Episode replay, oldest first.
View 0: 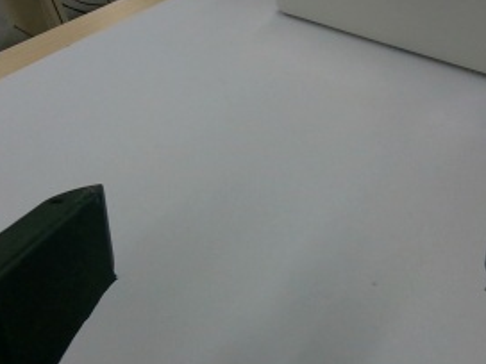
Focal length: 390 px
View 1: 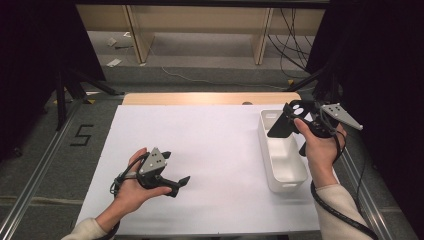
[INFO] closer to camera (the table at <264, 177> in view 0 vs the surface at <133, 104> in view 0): The table at <264, 177> in view 0.
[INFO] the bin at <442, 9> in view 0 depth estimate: 11 inches.
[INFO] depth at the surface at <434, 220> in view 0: 9 inches.
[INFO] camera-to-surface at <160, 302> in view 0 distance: 8 inches.
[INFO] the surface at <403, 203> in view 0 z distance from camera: 9 inches.
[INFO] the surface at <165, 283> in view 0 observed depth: 8 inches.
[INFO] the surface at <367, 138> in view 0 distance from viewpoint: 11 inches.
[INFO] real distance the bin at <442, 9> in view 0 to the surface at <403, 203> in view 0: 7 inches.
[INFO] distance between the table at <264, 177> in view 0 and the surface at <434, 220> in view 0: 4 inches.
